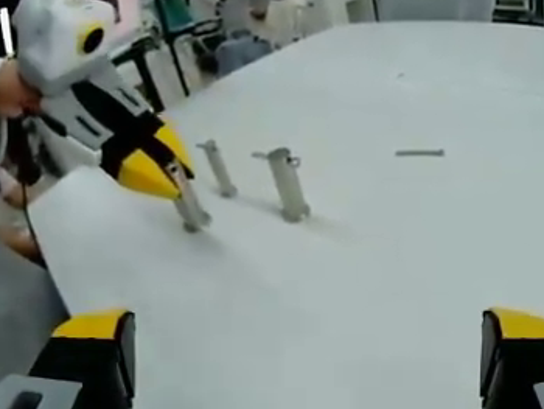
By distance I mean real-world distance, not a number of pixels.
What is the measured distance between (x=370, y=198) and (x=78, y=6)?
291 millimetres

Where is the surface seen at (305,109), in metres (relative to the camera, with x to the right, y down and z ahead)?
(0.051, -0.147, 0.497)

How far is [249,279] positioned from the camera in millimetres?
255

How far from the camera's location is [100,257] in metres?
0.330

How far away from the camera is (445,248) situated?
22.0cm

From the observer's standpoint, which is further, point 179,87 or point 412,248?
point 179,87

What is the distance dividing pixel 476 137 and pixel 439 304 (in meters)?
0.223

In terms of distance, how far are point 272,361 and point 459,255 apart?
0.148 meters

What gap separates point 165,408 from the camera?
179mm

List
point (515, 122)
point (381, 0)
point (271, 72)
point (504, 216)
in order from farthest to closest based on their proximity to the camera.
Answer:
point (381, 0), point (271, 72), point (515, 122), point (504, 216)

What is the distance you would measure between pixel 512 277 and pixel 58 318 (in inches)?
16.08

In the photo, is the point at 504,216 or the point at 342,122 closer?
the point at 504,216

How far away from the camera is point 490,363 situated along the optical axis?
75mm

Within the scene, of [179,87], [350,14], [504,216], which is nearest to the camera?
[504,216]

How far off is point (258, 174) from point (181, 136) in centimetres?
24.4

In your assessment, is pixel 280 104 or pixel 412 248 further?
pixel 280 104

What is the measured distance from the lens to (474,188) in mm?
256

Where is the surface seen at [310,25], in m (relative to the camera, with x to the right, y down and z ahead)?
(0.366, -1.805, 2.985)

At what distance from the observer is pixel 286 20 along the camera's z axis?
1989 mm

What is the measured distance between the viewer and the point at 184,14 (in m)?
1.720

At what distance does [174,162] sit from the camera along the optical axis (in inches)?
9.82

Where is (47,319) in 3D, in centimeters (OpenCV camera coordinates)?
(-23.0, 12.3, 26.6)

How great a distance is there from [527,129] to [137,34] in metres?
0.843
